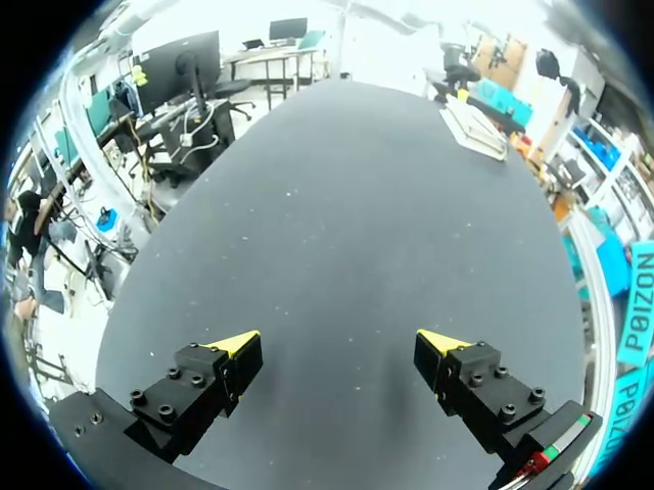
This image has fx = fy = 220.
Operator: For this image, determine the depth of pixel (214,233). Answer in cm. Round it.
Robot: ~20 cm
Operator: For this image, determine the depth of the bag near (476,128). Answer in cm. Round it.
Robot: ~35 cm
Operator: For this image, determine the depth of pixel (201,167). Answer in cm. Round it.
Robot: ~98 cm
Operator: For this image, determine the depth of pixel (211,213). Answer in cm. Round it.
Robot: ~21 cm
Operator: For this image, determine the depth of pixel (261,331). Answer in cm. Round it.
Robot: ~16 cm
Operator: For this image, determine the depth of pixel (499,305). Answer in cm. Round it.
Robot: ~19 cm
